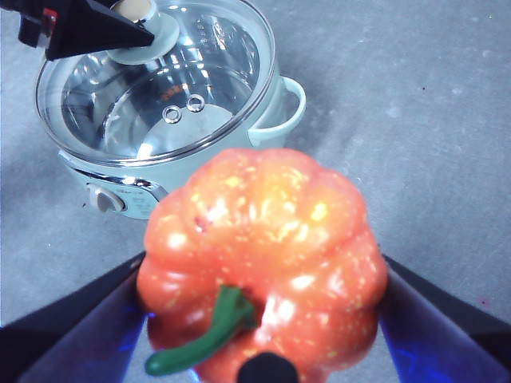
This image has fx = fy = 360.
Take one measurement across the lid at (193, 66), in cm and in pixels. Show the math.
Physical size ≈ 23.1 cm
Opposite edges: (57, 142), (268, 25)
Size in the image = √((268 − 57)² + (142 − 25)²) = 241 px
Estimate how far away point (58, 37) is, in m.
0.277
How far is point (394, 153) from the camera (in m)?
0.439
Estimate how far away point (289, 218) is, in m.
0.088
